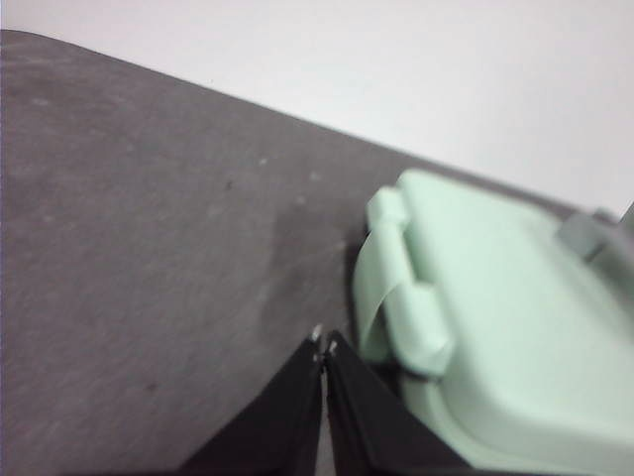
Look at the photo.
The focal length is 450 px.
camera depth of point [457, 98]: 0.696 metres.
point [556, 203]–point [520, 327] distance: 0.607 metres.
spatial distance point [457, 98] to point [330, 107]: 0.196 metres.
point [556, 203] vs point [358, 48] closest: Point [358, 48].
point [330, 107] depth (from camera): 0.699 metres.
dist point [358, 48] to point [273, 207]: 0.329 metres.
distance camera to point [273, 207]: 0.455 metres.
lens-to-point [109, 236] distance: 0.337 metres.
